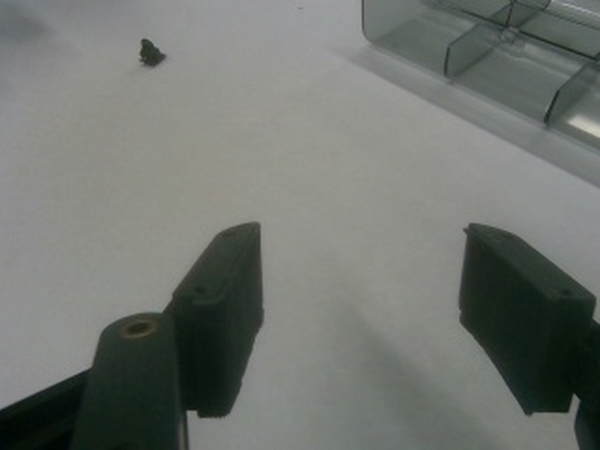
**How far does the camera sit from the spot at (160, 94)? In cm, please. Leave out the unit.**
25.0

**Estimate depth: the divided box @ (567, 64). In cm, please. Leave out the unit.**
21.7

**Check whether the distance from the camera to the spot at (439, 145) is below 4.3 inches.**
No.

